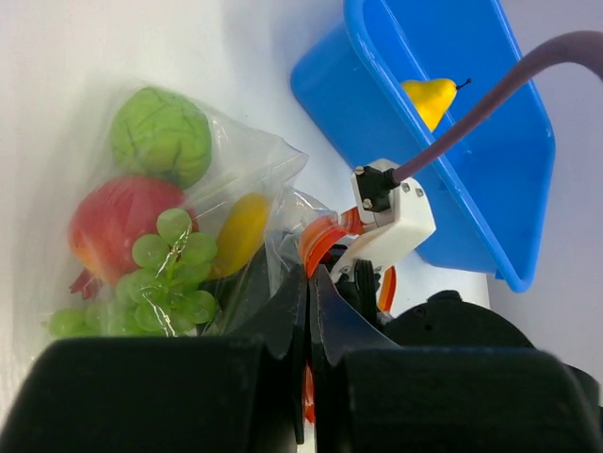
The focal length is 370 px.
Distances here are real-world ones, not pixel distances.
Query: Now find how far the spot at pixel (414, 282) is from the spot at pixel (146, 247).
Result: 14.6 inches
Query: Checking: how far is the spot at pixel (221, 109) from the spot at pixel (377, 237)?
Result: 8.4 inches
Query: How far is the spot at pixel (224, 273) from the spot at pixel (212, 125)?
Result: 6.1 inches
Query: For this image, is the camera closer to the spot at pixel (414, 282) or not, when compared with the spot at pixel (377, 237)? Reply YES or NO.
Result: NO
Query: Guess how far the spot at pixel (146, 247) is from the lens.
Result: 9.0 inches
Query: From this vantage point, how far off is the spot at pixel (212, 125)?
Result: 12.9 inches
Query: Estimate how far from the lens the spot at pixel (221, 109) is.
Result: 13.2 inches
